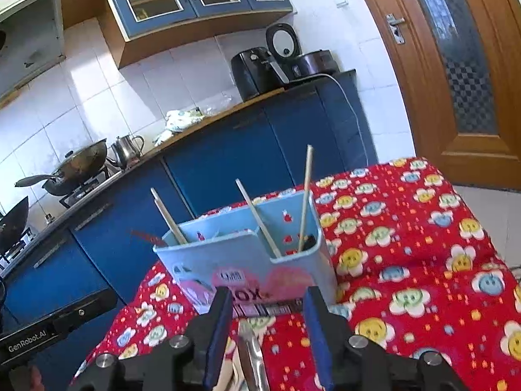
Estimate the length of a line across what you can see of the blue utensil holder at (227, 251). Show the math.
Physical size: about 12.8 cm
Edges: (231, 208), (257, 316)
Size in the image = sqrt((257 - 231)^2 + (316 - 208)^2) = 111 px
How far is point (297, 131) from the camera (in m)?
1.11
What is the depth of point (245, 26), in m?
1.24
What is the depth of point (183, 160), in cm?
81.3
